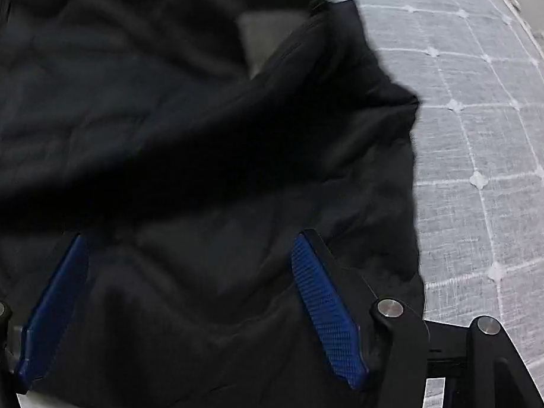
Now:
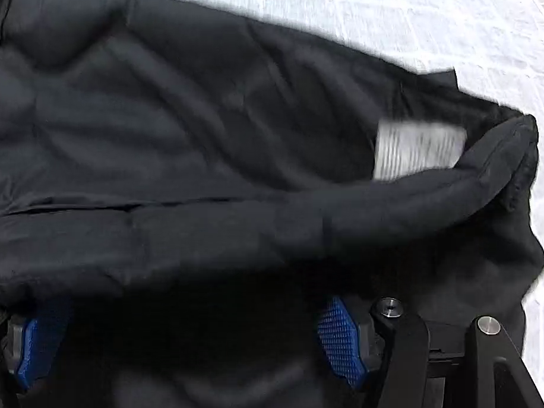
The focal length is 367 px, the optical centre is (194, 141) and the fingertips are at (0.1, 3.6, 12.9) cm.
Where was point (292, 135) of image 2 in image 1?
[192, 36]
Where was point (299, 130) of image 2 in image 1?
[194, 32]
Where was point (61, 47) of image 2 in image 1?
[49, 0]
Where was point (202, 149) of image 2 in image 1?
[141, 54]
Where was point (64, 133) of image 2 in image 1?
[55, 57]
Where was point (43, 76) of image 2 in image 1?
[40, 21]
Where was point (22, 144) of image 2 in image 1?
[27, 69]
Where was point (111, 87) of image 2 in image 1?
[84, 22]
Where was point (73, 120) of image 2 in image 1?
[60, 48]
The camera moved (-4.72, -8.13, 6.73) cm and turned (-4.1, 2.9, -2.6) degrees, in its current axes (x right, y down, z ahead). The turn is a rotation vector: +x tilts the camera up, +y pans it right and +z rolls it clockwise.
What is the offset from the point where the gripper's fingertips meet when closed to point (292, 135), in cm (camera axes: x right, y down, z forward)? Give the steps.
Same point in image 1: (192, 36)
Lens distortion: small
With the camera's turn undone = (192, 36) rotated by (4.1, -2.9, 2.6) degrees = (179, 6)
Shift in y = 6 − 135 = -129 px
Pixels from centre = 6 − 141 = -135 px
Depth = (focal length × move down − pixels from centre × move ahead) / shift = (367 × (-8.13) − (-135) × 6.73) / (-129) = (-2983.71 − (-908.55)) / (-129) = -2075.16 / (-129) = 16.1 cm
Right of the camera = (x − centre x) × depth / focal length = (292 − 194) × 16.1 / 367 = 4.3 cm
Down from the camera = (y − centre y) × depth / focal length = (135 − 141) × 16.1 / 367 = -0.3 cm
From the fingertips = (right, down, depth) − fingertips = (4.3, -0.3, 16.1) − (0.1, 3.6, 12.9) = (4.2, -3.9, 3.2) cm
Between the fingers? no
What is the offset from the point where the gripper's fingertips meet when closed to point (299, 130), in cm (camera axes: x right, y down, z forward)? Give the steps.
Same point in image 1: (194, 32)
Lens distortion: small
With the camera's turn undone = (194, 32) rotated by (4.1, -2.9, 2.6) degrees = (181, 2)
Shift in y = 2 − 130 = -128 px
Pixels from centre = 2 − 141 = -139 px
Depth = (focal length × move down − pixels from centre × move ahead) / shift = (367 × (-8.13) − (-139) × 6.73) / (-128) = (-2983.71 − (-935.47)) / (-128) = -2048.24 / (-128) = 16.0 cm
Right of the camera ≈ 4.7 cm
Down from the camera ≈ -0.5 cm
From the fingertips = (right, down, depth) − fingertips = (4.7, -0.5, 16.0) − (0.1, 3.6, 12.9) = (4.6, -4.1, 3.1) cm
Between the fingers? no
